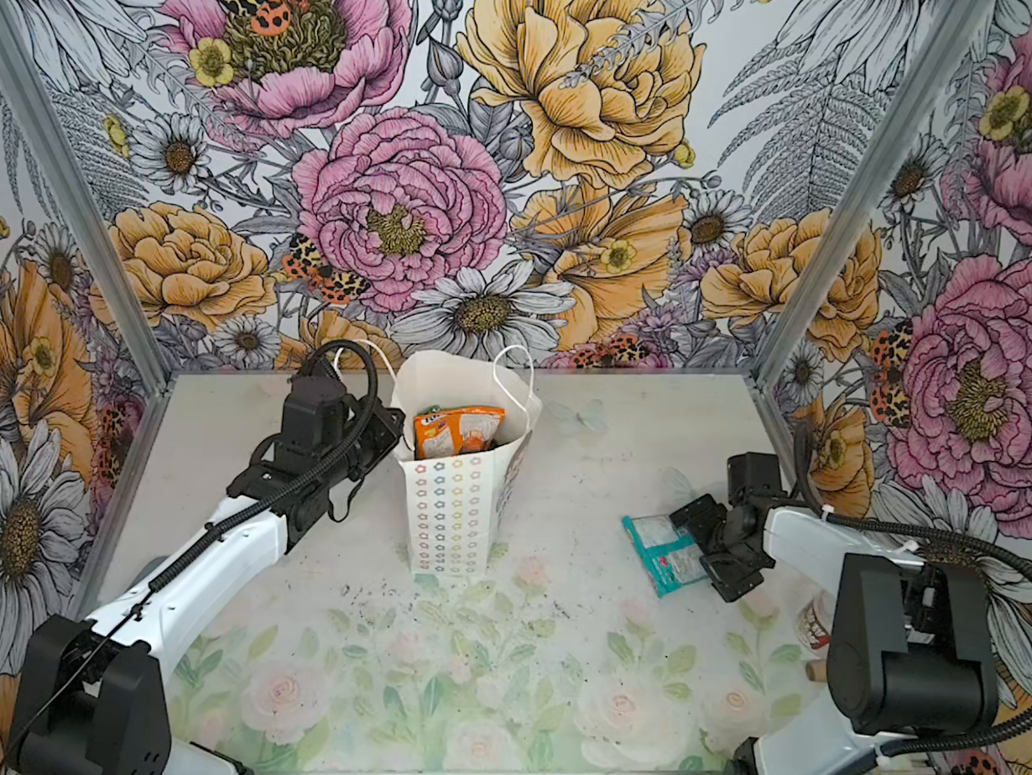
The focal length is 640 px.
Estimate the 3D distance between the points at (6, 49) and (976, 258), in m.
1.244
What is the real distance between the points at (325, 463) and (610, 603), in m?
0.543
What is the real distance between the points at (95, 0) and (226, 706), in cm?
91.6
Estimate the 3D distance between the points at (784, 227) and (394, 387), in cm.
71.0
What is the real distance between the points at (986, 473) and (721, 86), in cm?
60.4
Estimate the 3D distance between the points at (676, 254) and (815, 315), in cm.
28.2
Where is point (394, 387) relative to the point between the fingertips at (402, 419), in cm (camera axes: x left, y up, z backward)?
1.0, 4.3, -0.5
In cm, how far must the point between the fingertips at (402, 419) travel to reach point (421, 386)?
11.5
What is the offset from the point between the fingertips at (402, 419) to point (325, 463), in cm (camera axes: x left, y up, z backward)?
5.9, -4.7, 24.2
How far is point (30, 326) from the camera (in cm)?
89.1
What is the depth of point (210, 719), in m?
0.838
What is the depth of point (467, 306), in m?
1.155
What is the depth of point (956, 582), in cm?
49.1
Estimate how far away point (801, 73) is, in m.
0.864
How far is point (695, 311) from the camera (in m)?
1.177
